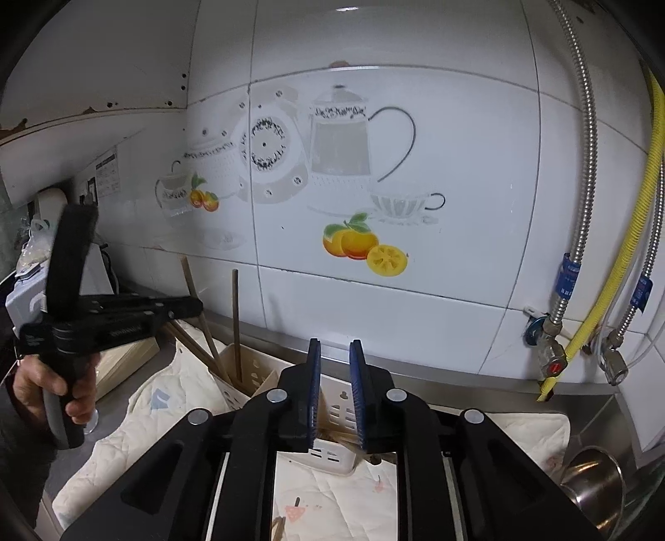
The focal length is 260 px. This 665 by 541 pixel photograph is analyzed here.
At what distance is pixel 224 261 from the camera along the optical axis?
14.63 inches

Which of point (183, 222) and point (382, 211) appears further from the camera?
point (183, 222)

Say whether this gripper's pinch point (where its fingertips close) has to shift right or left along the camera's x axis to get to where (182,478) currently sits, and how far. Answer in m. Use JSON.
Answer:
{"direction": "left", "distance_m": 0.037}

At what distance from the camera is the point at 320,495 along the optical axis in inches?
9.88

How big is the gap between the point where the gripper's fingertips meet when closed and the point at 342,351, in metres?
0.24

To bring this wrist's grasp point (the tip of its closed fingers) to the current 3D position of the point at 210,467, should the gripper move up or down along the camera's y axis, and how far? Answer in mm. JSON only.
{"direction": "down", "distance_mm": 17}

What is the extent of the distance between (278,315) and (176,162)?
298 mm

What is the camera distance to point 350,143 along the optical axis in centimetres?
23.7

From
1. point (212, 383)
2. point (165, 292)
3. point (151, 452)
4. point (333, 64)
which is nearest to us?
point (151, 452)

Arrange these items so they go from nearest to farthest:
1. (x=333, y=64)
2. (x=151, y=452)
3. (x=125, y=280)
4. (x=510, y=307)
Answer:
1. (x=151, y=452)
2. (x=333, y=64)
3. (x=510, y=307)
4. (x=125, y=280)

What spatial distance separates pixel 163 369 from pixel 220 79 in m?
0.51

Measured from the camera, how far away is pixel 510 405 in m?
0.27

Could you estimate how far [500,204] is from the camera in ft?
0.69

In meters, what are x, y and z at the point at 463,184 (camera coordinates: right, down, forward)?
(0.130, -0.097, 0.217)

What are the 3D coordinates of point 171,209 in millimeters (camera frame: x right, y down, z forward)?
(-275, -126, 366)

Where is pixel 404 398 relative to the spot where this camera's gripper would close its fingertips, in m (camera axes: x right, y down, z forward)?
(0.023, 0.002, -0.053)

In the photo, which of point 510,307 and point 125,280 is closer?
point 510,307

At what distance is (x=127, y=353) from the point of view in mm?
397

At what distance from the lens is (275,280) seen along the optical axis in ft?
1.15

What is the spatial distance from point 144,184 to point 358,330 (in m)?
0.47

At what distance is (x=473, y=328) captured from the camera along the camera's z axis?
278mm

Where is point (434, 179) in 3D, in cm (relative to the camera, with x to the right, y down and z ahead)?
(10.2, -10.3, 22.5)

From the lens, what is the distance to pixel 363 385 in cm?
8.6

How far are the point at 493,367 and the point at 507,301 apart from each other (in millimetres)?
106

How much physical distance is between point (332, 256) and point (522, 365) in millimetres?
304

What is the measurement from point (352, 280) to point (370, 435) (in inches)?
9.79
